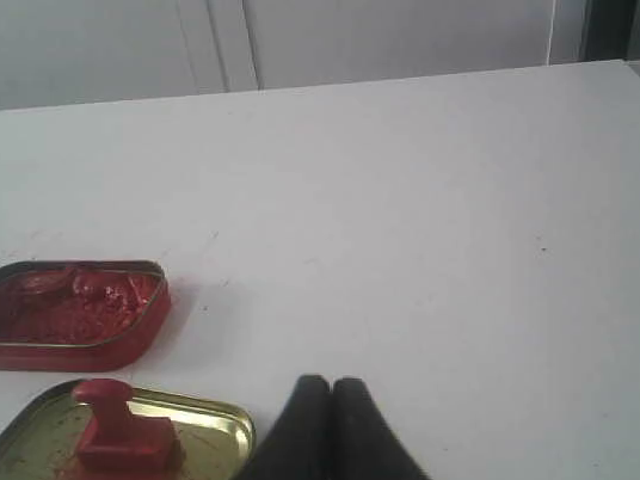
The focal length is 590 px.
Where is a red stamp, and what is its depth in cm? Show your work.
Pixel: (118, 432)
Opposite edges: (86, 425), (172, 425)
Size in pixels = 172 - 86 = 86 px
Physical size ≈ 4.2 cm
Distance = focal length × physical size / size in pixels = 590 × 4.2 / 86 = 28.8 cm
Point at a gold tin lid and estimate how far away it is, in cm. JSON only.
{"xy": [208, 420], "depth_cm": 30.4}
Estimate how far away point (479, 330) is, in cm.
33.7
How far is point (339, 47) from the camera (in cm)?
81.1
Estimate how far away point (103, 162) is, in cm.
56.1
